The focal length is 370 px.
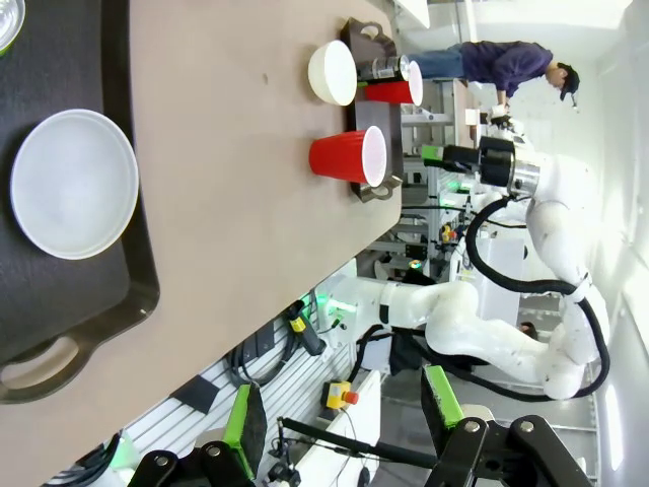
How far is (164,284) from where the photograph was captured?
0.373 meters

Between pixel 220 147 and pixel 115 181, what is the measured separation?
0.549 ft

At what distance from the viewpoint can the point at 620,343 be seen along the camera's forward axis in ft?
9.615

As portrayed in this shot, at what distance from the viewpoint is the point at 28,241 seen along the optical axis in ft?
0.761

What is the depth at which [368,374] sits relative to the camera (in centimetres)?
143.7

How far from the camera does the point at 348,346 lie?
47.72 inches

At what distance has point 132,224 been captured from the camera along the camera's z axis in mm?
314

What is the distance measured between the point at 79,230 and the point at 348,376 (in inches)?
44.49

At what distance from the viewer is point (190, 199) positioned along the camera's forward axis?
393mm

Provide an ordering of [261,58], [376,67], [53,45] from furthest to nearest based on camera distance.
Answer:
[376,67]
[261,58]
[53,45]

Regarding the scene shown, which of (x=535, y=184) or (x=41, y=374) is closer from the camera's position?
(x=41, y=374)

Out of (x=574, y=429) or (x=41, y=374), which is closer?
(x=41, y=374)

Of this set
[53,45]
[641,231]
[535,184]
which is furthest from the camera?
[641,231]

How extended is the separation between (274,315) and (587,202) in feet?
1.940

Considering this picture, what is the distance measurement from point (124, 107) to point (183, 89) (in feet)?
0.320

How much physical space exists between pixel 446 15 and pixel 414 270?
2.437 m

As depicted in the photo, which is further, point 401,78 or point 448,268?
point 448,268

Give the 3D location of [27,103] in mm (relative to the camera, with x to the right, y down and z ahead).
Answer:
(-240, -117, 210)

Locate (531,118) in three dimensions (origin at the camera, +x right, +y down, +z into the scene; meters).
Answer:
(2.406, -1.515, 3.604)

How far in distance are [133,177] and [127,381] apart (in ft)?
0.701

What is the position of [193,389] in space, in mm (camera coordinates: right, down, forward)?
(-234, 250, 596)

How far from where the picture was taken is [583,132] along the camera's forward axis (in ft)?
11.057

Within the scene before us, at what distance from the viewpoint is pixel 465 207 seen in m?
2.848
